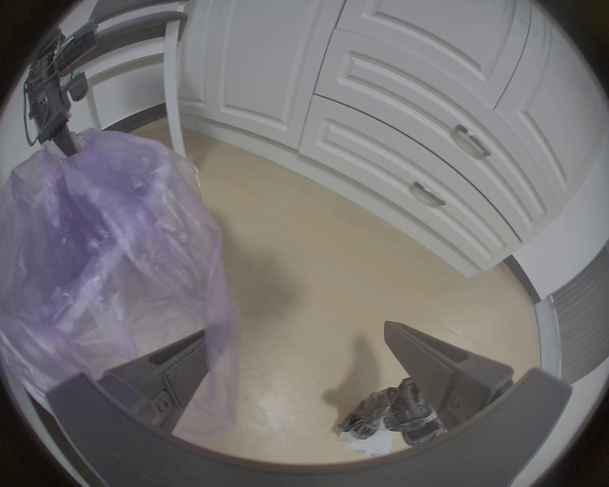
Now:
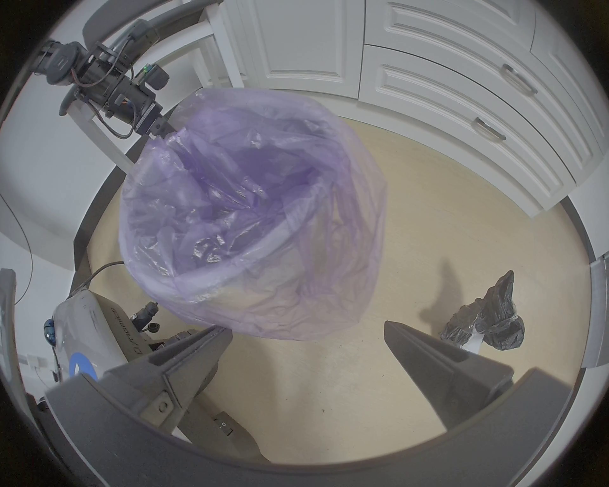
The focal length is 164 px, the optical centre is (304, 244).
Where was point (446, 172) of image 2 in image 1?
[376, 235]
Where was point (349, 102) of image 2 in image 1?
[290, 153]
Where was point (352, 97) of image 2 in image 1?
[293, 147]
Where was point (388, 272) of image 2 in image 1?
[287, 348]
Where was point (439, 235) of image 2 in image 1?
[356, 305]
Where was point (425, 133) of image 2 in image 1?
[361, 193]
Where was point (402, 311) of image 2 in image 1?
[301, 393]
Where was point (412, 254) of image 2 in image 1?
[320, 327]
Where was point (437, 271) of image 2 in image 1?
[349, 348]
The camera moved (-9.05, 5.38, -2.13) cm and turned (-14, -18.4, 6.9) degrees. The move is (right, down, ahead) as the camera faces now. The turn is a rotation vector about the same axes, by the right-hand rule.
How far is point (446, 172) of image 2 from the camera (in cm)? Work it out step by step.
Match in image 1: (376, 235)
Lens distortion: too large to triangulate
Estimated depth ≈ 37.9 cm
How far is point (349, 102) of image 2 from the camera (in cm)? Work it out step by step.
Match in image 1: (290, 153)
Lens distortion: too large to triangulate
Estimated depth ≈ 43.1 cm
